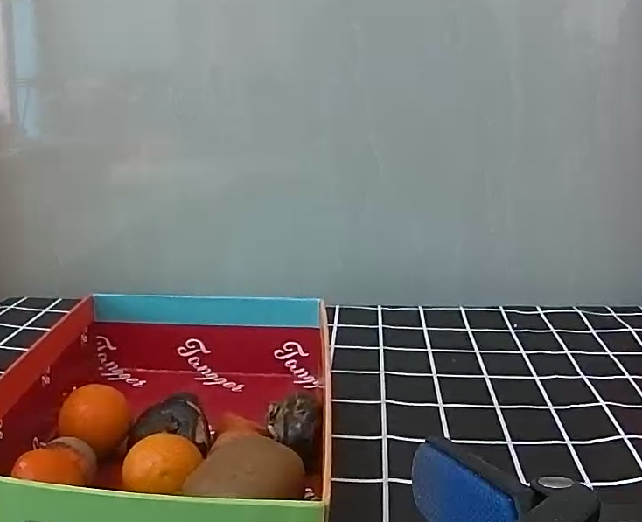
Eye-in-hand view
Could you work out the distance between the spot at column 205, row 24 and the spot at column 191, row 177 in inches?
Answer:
6.1
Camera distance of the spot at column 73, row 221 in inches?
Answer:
25.9
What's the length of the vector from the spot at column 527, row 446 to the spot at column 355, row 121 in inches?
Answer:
14.2
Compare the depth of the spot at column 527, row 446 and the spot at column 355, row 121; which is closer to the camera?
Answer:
spot at column 527, row 446
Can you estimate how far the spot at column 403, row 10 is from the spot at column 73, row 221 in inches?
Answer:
16.0
